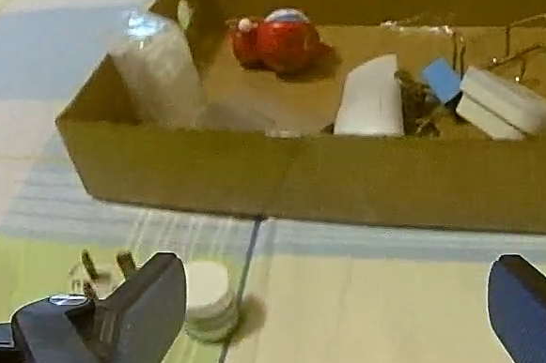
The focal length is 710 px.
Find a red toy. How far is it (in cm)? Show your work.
Location: (284, 45)
Opposite edges: (234, 55), (319, 34)
Size in the image = √((319 - 234)² + (55 - 34)²) = 88 px
Physical size ≈ 6.5 cm
Distance from the camera = focal length · physical size / size in the image = 710 · 6.5 / 88 = 52.4 cm
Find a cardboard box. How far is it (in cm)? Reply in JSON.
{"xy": [457, 180], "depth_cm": 34.6}
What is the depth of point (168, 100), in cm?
41.4
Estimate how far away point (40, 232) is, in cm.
40.8
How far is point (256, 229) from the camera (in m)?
0.40
